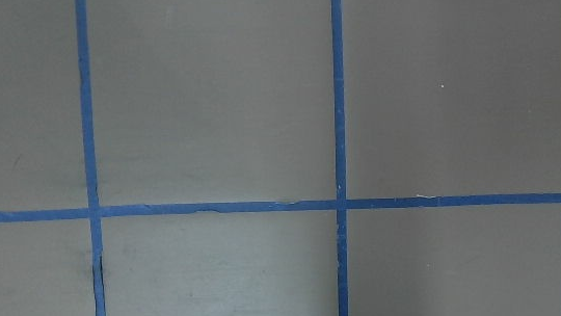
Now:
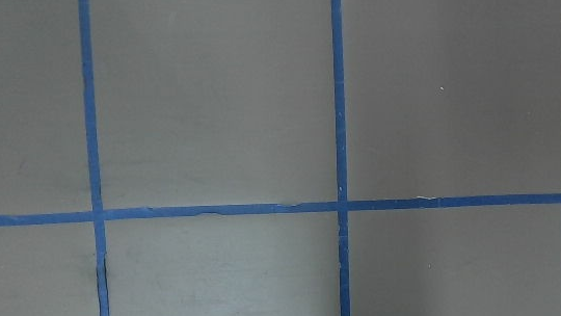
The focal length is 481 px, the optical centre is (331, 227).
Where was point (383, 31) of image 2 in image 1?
[384, 28]
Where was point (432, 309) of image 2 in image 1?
[431, 308]
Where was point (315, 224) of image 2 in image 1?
[313, 222]
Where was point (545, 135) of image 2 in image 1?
[546, 134]
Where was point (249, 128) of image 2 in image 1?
[248, 125]
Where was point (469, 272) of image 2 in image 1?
[468, 272]
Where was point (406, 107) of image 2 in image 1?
[406, 105]
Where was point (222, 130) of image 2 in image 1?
[220, 127]
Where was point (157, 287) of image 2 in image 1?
[154, 285]
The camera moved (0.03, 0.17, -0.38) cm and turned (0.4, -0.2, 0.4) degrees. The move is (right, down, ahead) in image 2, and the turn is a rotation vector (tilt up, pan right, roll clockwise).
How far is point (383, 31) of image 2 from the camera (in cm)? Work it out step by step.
Match in image 1: (384, 28)
Lens distortion: small
Corrected for the turn = (384, 28) rotated by (-0.4, 0.2, -0.4) degrees = (384, 31)
Parallax in x = 384 - 383 = 1 px, too small to triangulate
Estimated depth ≈ 47.1 cm
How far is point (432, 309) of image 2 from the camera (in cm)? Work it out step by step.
Match in image 1: (431, 308)
Lens distortion: small
Corrected for the turn = (431, 308) rotated by (-0.4, 0.2, -0.4) degrees = (433, 311)
Parallax in y = 311 - 309 = 2 px, too small to triangulate
Estimated depth ≈ 49.6 cm
